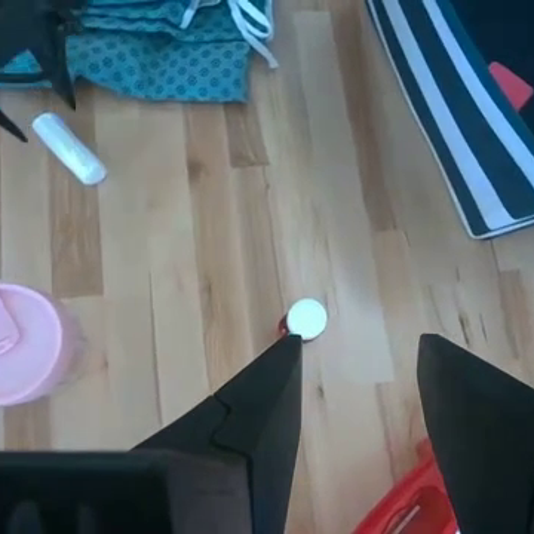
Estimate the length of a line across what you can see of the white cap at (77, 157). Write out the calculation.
True span ≈ 8.3 cm
Opposite edges: (38, 115), (100, 182)
Span in the image = √((100 - 38)² + (182 - 115)²) = 91 px
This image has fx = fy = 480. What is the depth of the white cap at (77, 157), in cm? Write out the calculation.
Distance from the camera = focal length × true span / span in the image = 480 × 8.3 / 91 = 43.8 cm
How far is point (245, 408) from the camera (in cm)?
6.9
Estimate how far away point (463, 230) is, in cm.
49.9
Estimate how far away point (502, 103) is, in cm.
26.5
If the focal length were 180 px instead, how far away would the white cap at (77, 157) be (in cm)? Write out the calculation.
Distance from the camera = focal length × true span / span in the image = 180 × 8.3 / 91 = 16.4 cm
